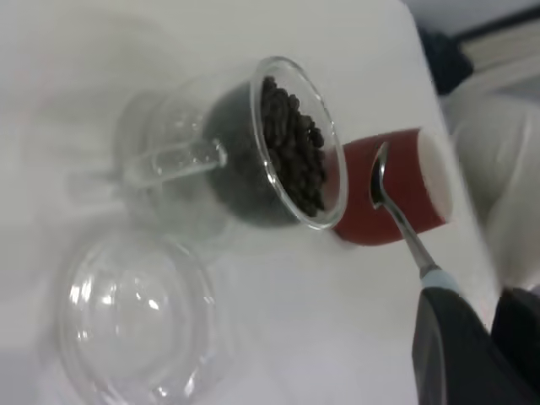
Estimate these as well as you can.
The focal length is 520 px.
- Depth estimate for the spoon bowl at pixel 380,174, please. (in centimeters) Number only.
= 39.4
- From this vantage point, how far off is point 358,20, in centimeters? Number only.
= 62.1
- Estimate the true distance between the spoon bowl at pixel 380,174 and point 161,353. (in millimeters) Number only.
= 221
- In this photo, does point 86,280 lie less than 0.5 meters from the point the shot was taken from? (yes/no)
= yes
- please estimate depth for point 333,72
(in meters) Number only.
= 0.520
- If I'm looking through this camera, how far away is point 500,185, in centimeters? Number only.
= 95.4
